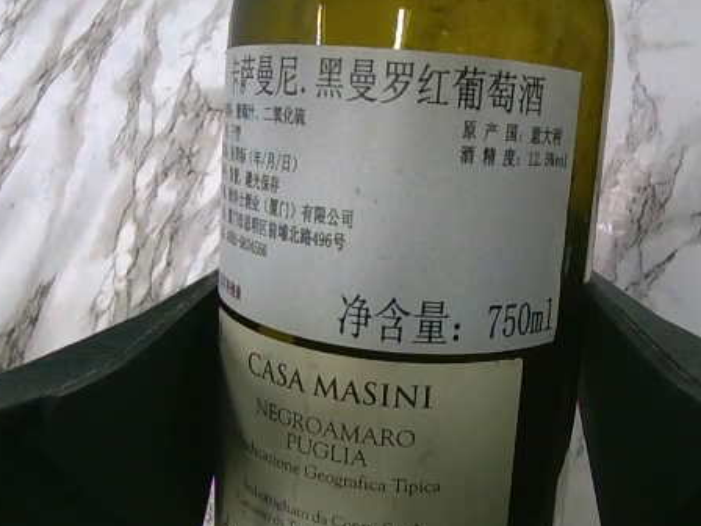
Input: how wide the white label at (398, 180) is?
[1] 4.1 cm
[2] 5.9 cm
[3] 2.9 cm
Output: [2] 5.9 cm
